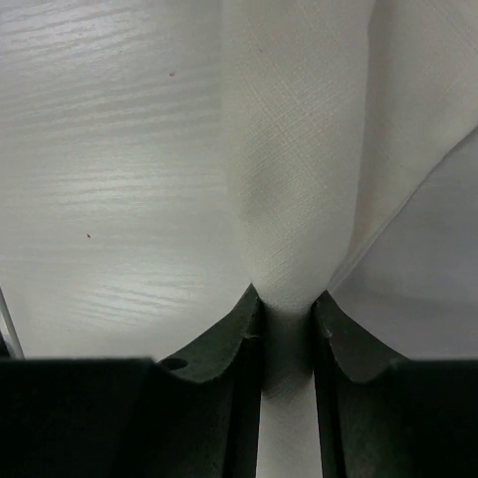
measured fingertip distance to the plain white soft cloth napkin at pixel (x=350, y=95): 0.075 m
